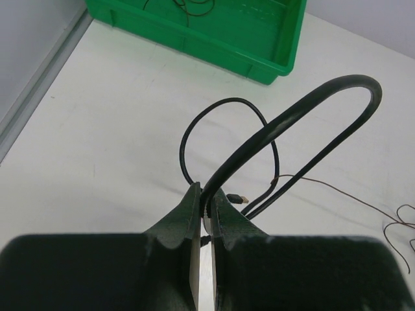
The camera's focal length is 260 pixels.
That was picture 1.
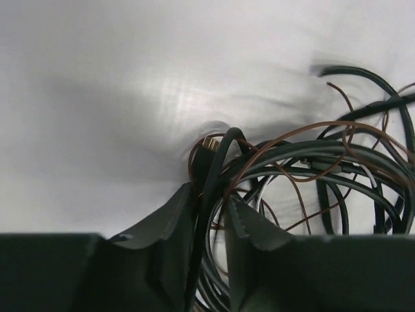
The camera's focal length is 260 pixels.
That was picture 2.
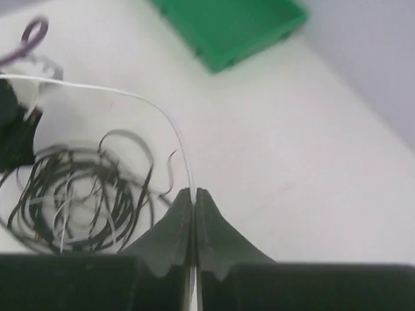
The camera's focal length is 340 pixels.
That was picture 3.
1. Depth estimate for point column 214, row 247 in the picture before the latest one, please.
6.8 in
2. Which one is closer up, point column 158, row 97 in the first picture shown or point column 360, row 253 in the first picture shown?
point column 360, row 253 in the first picture shown
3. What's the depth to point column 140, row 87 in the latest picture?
26.0 in
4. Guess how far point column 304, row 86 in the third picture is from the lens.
29.1 in
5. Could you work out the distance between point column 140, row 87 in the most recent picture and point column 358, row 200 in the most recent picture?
18.0 in
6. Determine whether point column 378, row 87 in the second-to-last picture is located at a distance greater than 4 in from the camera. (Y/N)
Y
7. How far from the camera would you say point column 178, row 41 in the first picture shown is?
16.9 in
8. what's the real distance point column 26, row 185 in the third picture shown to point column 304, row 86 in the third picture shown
22.4 in
